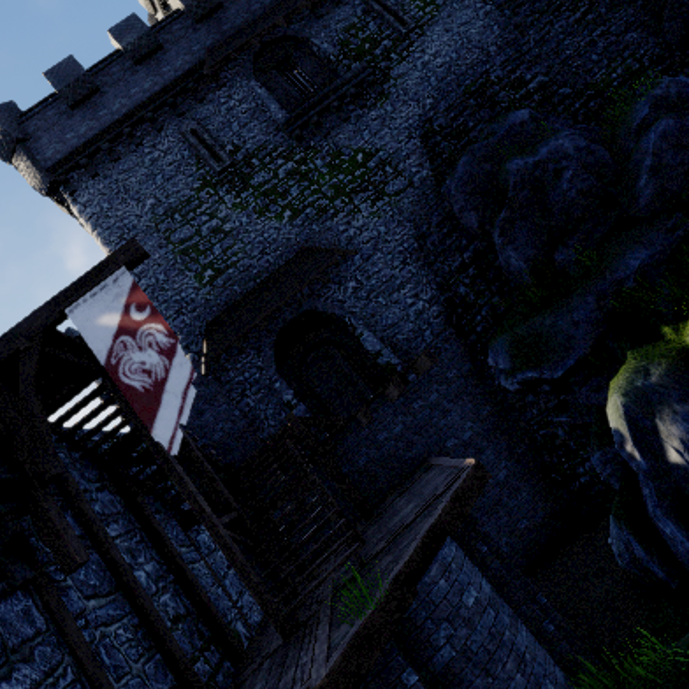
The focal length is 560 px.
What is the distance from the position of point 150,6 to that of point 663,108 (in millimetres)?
35203

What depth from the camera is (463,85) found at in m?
20.5

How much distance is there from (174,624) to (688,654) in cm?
802

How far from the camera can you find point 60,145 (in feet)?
64.9

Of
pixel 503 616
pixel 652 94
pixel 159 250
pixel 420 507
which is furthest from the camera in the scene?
pixel 159 250

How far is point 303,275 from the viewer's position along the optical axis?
735 inches

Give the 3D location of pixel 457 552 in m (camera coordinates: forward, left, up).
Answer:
(9.51, -1.75, -3.17)

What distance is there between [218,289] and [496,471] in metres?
10.7

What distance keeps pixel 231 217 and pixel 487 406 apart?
10830mm

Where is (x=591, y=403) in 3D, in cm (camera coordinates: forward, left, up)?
(1405, -583, -128)

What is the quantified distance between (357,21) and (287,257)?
10.4 metres

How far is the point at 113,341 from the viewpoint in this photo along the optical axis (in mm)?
8272

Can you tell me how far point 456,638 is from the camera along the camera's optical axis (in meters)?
8.60

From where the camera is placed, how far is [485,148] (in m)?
17.5

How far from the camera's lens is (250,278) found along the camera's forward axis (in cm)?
1930

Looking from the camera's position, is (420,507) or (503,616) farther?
(420,507)

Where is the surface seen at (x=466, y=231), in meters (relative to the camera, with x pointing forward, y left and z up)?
(18.66, -4.05, 3.88)

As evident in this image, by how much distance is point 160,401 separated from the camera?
8.13 m

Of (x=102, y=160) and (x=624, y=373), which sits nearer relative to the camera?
(x=624, y=373)

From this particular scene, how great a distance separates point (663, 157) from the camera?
14456 mm

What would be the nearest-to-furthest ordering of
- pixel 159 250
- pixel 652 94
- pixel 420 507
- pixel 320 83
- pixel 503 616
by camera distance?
pixel 503 616 < pixel 420 507 < pixel 652 94 < pixel 159 250 < pixel 320 83

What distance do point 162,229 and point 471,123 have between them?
39.0ft

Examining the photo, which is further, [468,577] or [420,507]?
[420,507]
